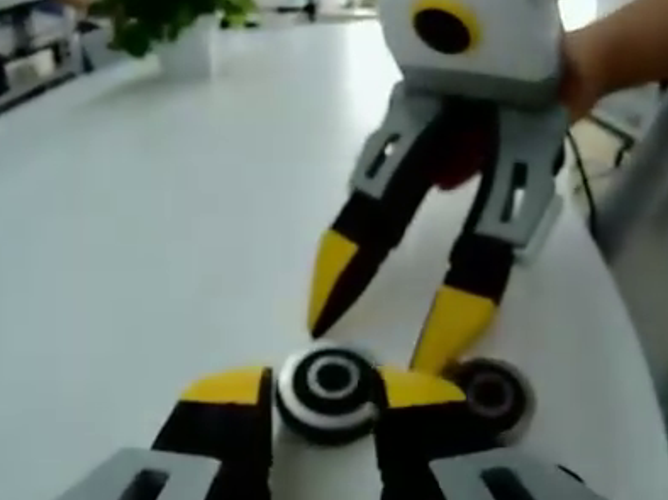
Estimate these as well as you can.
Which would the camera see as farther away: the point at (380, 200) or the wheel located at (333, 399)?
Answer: The point at (380, 200)
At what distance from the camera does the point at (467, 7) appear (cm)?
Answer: 9.4 centimetres
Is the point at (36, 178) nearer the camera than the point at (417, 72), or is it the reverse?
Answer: The point at (417, 72)
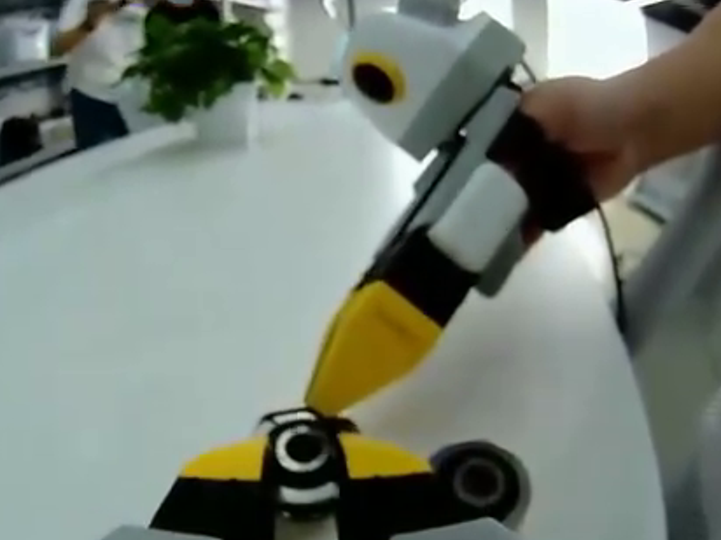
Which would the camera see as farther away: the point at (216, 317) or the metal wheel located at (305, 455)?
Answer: The point at (216, 317)
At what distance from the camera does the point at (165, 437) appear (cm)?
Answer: 13.5 centimetres
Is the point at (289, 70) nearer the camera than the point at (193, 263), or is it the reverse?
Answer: The point at (193, 263)
